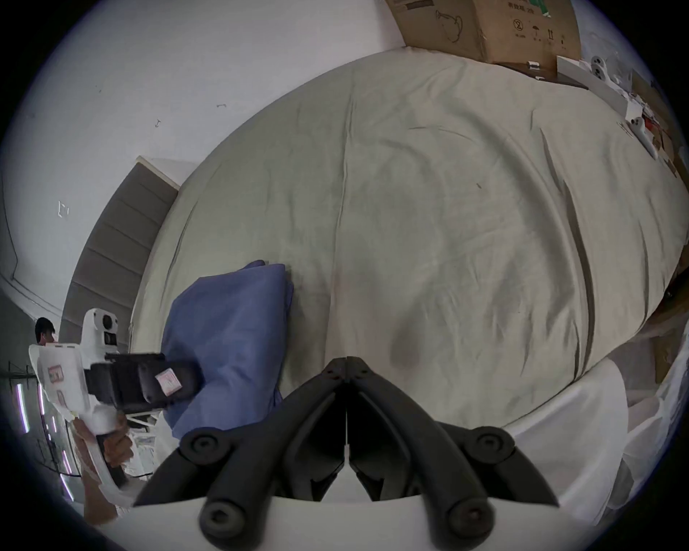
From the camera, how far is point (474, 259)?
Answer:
13.2 centimetres.
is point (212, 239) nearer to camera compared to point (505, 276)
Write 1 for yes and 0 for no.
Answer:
0
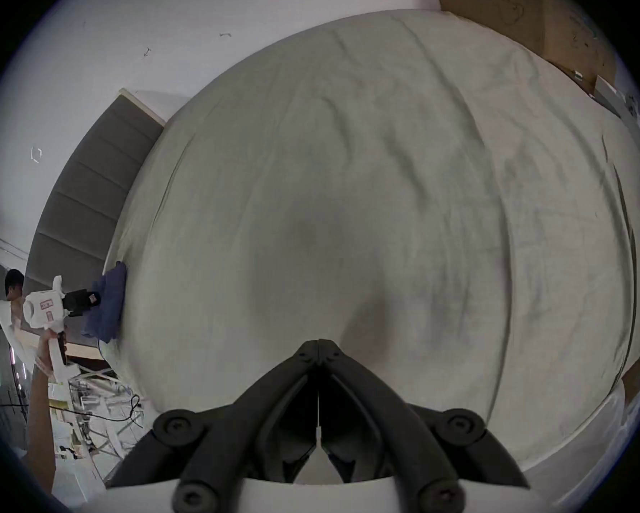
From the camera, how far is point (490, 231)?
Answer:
10.9 centimetres.
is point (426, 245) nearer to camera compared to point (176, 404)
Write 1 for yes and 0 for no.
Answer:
1
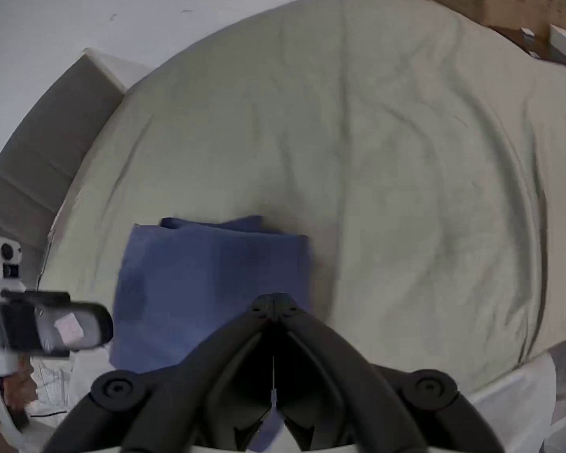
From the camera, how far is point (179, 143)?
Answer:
37.4 centimetres.
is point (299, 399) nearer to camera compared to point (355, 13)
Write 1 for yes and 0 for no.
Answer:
1
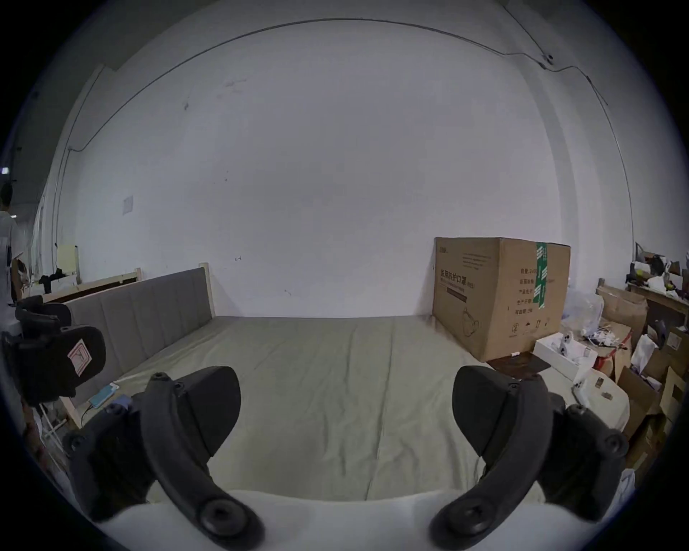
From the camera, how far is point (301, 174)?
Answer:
113.4 centimetres.
